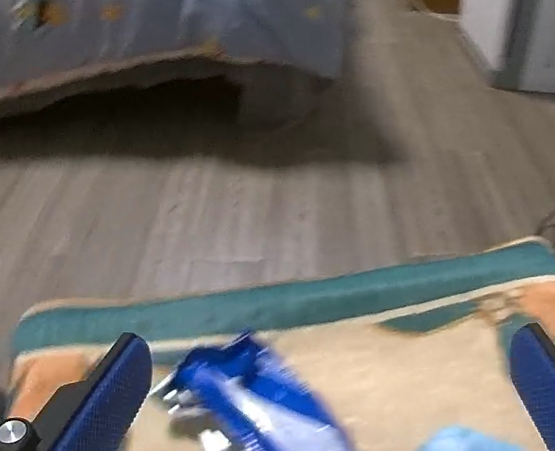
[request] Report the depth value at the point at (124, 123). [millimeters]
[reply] approximately 1044 millimeters
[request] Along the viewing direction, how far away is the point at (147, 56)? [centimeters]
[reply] approximately 83.3 centimeters
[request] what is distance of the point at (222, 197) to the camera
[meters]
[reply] approximately 0.837 meters
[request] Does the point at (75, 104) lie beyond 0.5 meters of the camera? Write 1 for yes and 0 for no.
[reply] 1
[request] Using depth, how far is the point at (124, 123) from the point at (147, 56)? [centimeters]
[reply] approximately 25.6 centimeters
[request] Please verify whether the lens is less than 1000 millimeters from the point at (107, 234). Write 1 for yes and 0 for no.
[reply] 1
